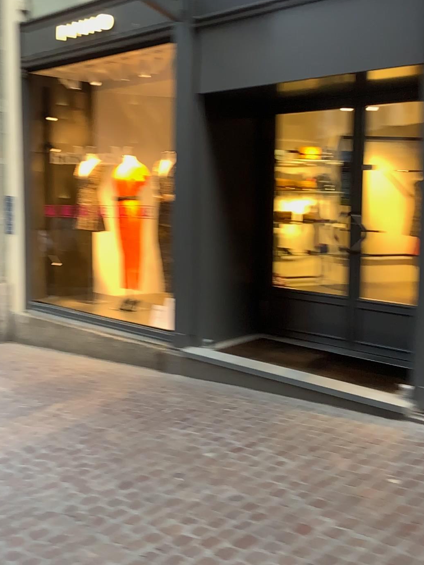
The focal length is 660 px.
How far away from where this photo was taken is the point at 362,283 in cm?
467

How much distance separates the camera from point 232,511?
3126mm

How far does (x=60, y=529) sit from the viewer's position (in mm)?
2997

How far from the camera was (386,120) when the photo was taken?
4324 millimetres

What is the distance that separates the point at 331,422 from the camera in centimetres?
429

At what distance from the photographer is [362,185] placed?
4548 millimetres

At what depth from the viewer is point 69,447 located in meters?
4.02

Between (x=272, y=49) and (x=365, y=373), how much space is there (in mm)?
2504

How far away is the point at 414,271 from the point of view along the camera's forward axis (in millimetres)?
4220

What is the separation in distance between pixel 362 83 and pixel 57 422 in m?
3.10

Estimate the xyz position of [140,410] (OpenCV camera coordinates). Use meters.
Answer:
(-0.51, 0.90, 4.71)

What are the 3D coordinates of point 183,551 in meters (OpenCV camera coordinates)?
(-0.12, 1.11, 2.79)

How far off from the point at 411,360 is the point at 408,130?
1.49 m

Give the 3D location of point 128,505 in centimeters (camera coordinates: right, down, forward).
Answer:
(-41, 107, 323)

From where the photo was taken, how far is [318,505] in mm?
3147
